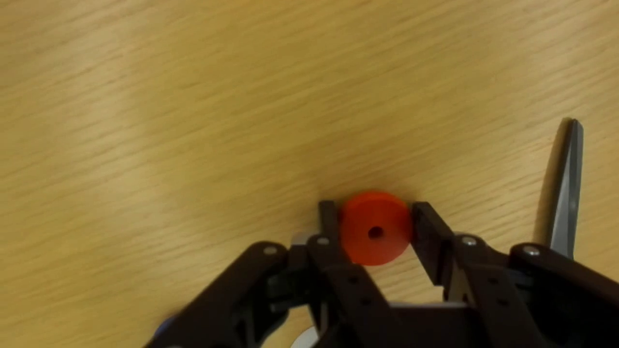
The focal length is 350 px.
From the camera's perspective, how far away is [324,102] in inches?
6.11

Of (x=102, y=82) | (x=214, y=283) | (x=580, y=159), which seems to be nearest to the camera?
(x=214, y=283)

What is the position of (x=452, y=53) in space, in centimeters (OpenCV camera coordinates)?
(6.0, -5.2, 15.1)

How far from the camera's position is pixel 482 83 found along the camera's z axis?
156 millimetres

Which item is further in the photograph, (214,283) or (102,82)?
(102,82)

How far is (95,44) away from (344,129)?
4.24 inches

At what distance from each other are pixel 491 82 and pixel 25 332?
0.862 feet

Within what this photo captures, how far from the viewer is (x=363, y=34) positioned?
0.481ft

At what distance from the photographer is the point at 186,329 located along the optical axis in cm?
8.5

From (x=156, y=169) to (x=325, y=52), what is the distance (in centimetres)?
9.1

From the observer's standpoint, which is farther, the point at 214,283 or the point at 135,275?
the point at 135,275

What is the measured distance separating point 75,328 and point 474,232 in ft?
0.70

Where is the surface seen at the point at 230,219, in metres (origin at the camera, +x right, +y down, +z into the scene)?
(-0.039, 0.021, 0.172)

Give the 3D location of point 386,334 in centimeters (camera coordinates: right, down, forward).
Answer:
(1.6, 3.4, 7.5)

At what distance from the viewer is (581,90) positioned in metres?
0.16

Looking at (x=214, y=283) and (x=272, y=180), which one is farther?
(x=272, y=180)

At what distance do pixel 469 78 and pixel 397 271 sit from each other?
0.10m

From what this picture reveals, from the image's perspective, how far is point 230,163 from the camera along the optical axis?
162 millimetres

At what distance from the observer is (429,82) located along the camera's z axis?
0.508ft

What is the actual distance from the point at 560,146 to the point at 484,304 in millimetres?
120

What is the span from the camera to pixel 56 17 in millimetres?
138

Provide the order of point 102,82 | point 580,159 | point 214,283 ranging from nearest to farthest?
point 214,283 < point 102,82 < point 580,159

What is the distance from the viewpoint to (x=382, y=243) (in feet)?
0.55
